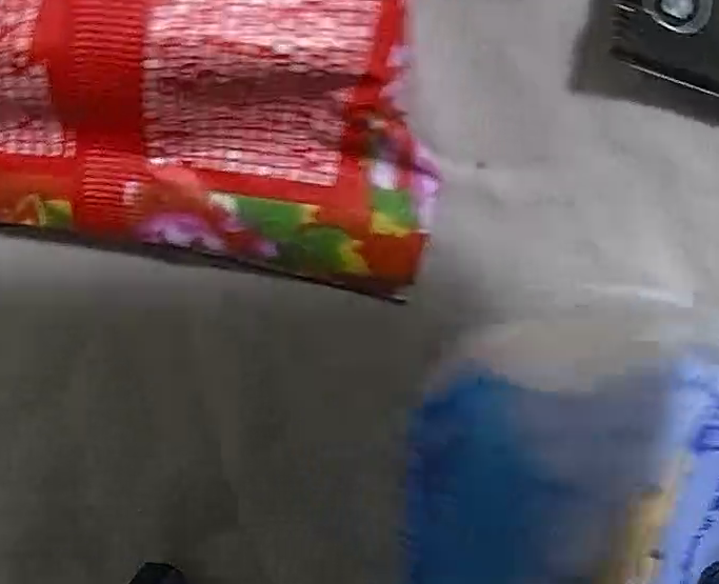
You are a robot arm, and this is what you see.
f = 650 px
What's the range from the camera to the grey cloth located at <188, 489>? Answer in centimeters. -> 8.7
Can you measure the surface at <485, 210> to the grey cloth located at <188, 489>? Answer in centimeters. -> 5.6
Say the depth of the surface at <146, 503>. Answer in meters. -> 0.087
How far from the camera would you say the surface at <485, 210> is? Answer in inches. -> 3.3
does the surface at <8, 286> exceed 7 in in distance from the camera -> No
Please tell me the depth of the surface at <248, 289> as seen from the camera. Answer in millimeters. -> 86
